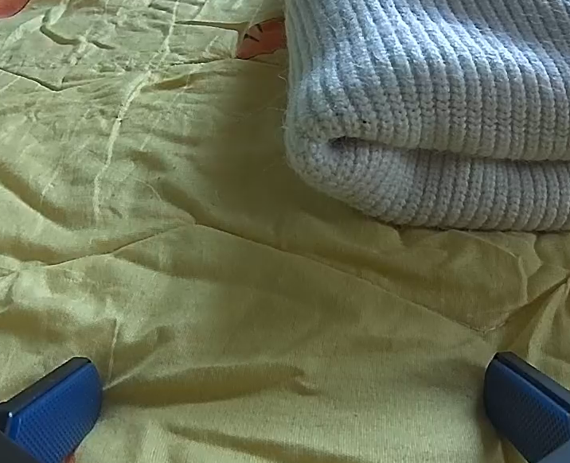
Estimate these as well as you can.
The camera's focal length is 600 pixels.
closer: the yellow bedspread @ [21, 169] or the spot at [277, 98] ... The yellow bedspread @ [21, 169].
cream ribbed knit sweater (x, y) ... [554, 89]
